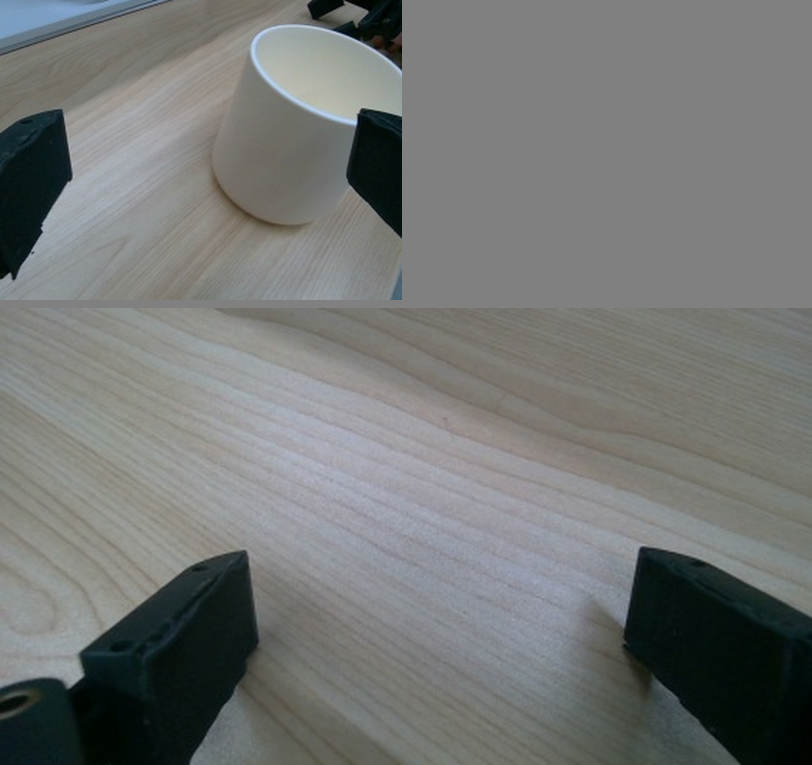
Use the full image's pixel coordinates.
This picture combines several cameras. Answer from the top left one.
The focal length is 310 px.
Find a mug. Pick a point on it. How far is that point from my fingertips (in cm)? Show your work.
Where the fingertips would meet: at (216, 147), depth ≈ 11.2 cm
Mug: at (306, 126), depth ≈ 13.1 cm
Ahead = object depth - fingertip depth = 13.1 - 11.2 = 1.9 cm
Right of the fingertips ≈ 4.0 cm
Down from the fingertips ≈ -0.8 cm
Distance = sqrt(ahead^2 + right^2 + down^2) = sqrt(1.9^2 + 4.0^2 + (-0.8)^2) = 4.5 cm
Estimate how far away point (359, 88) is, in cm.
18.0
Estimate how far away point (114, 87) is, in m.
0.25
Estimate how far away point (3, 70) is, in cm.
24.7
